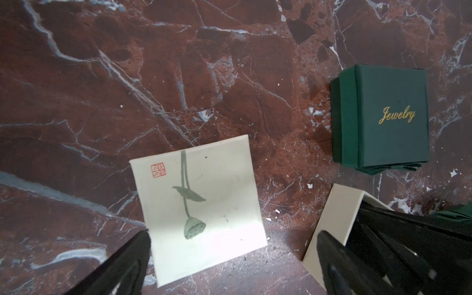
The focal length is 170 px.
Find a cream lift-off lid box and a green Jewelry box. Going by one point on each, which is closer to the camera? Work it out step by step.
Cream lift-off lid box: at (195, 184), depth ≈ 12.4 cm
Green Jewelry box: at (379, 96), depth ≈ 14.6 cm
Compare the depths: 12.4 < 14.6
Answer: cream lift-off lid box
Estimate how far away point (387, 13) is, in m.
0.196
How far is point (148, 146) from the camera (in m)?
0.137
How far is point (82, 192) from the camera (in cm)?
12.6
